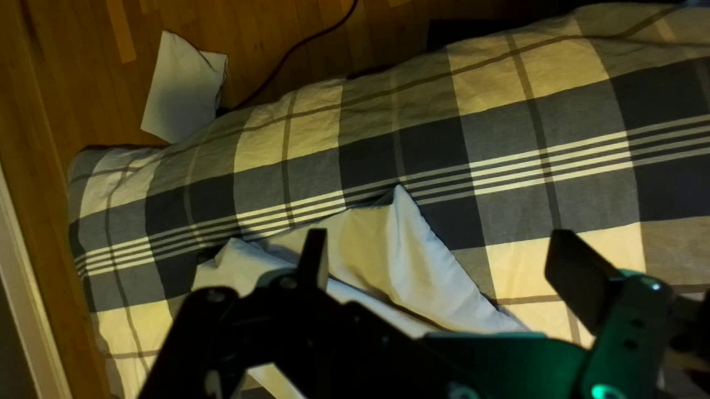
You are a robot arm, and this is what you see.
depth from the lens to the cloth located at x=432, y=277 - 46.8 centimeters
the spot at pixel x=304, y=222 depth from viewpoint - 52.8 centimeters
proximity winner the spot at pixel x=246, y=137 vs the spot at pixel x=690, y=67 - the spot at pixel x=690, y=67
